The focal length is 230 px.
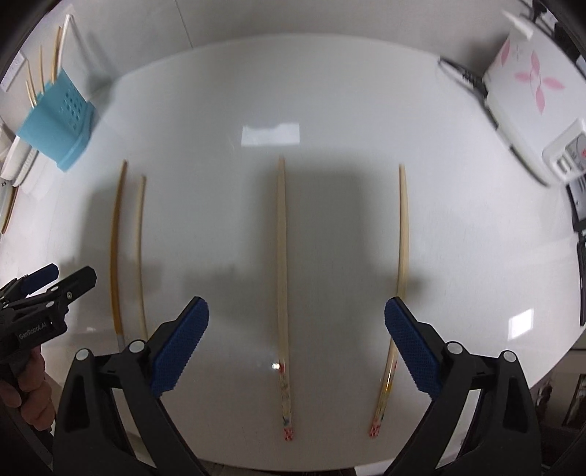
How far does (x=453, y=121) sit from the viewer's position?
0.204m

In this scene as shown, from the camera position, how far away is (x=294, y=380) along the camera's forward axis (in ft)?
0.464

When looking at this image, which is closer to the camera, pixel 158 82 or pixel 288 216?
pixel 288 216

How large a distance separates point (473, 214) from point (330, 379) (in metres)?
0.199

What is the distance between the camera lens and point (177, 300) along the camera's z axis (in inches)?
6.14

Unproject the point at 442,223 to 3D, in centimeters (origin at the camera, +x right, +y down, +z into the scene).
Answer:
(12.7, -1.3, 17.1)

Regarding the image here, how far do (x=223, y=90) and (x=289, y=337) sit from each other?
266 mm

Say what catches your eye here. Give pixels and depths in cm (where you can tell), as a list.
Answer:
- blue holder [60, 135]
- white table [329, 91]: 20.9 cm

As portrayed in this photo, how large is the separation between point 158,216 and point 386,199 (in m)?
0.199

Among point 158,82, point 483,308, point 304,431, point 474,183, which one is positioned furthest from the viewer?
point 158,82

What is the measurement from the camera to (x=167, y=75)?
232 millimetres

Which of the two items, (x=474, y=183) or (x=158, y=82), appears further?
(x=158, y=82)

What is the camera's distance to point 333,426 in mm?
130

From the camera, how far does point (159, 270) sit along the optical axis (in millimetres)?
162

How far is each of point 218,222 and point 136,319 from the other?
0.117 metres

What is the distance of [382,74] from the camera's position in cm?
22.1

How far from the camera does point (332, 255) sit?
0.540 ft

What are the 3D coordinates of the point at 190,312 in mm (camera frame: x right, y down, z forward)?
(-50, 34, 92)
